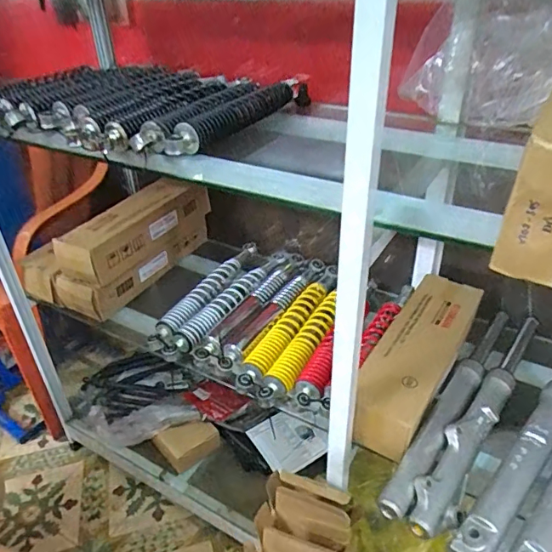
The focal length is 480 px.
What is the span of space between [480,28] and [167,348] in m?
0.664

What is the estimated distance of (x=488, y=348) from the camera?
80.1cm

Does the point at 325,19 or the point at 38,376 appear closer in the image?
the point at 325,19

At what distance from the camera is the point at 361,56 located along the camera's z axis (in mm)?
385

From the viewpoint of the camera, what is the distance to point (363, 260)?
505mm

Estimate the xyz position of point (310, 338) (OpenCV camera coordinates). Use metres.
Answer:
(0.059, 0.105, 0.815)

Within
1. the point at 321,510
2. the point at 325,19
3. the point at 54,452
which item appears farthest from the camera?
the point at 54,452

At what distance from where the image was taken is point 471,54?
0.654 meters

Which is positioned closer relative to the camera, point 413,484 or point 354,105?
point 354,105

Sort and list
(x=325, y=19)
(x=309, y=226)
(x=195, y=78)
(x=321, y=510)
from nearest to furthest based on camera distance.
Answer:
(x=321, y=510) → (x=195, y=78) → (x=325, y=19) → (x=309, y=226)

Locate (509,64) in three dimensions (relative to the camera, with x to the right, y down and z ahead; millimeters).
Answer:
(313, -285, 644)

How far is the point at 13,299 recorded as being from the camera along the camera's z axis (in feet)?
3.397

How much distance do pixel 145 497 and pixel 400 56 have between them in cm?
107.1

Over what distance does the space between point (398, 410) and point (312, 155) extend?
449mm

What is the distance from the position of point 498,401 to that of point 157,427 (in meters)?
0.736

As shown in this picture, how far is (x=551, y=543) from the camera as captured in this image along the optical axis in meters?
0.543

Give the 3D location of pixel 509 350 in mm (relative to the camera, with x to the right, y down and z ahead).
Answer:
(381, 122, 789)

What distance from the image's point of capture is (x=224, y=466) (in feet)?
3.536

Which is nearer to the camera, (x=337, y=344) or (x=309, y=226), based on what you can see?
(x=337, y=344)

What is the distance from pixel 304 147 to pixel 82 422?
0.865 m

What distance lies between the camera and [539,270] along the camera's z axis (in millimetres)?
386

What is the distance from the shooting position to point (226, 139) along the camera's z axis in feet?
2.344

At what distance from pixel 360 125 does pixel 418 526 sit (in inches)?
18.08
